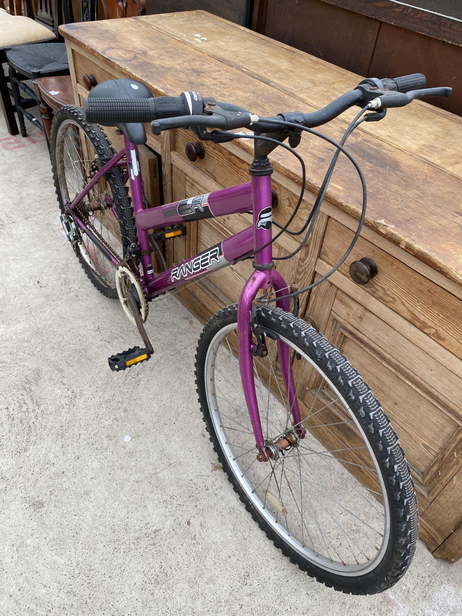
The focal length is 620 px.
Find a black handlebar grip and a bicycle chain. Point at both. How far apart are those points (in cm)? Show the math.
Black handlebar grip: pixel (118, 110), depth ≈ 94.0 cm
Bicycle chain: pixel (113, 254), depth ≈ 190.9 cm
Gap across the image ≈ 23.3 cm
Depth gap = 190.9 - 94.0 = 96.9 cm
Straight-line distance = √(gap across the image² + depth gap²) = √(23.3² + 96.9²) = 99.7 cm
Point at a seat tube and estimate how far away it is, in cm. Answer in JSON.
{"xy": [138, 205], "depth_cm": 161.6}
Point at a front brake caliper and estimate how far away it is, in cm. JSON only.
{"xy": [258, 336], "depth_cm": 124.4}
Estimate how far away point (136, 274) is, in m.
1.728
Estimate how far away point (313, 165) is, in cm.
131.3
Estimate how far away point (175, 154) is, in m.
1.702
